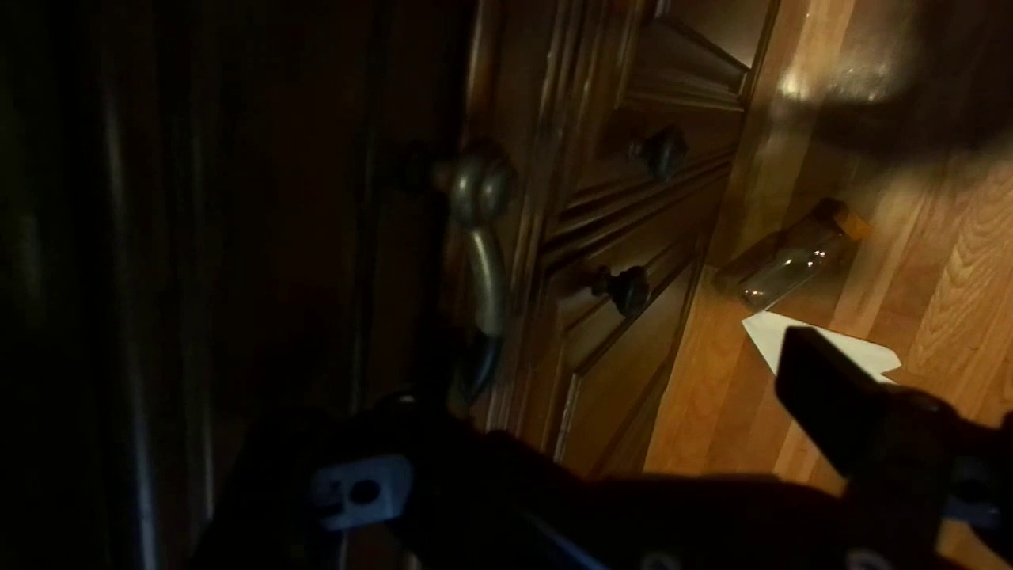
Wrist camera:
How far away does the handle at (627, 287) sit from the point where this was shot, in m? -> The depth is 0.318 metres.
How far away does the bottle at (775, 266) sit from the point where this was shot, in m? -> The depth is 0.844 metres.
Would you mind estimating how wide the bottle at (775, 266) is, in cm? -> Around 8.2 centimetres across.
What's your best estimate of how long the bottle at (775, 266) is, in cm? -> That's around 19.4 centimetres.
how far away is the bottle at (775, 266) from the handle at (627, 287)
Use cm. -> About 61.7 centimetres apart.
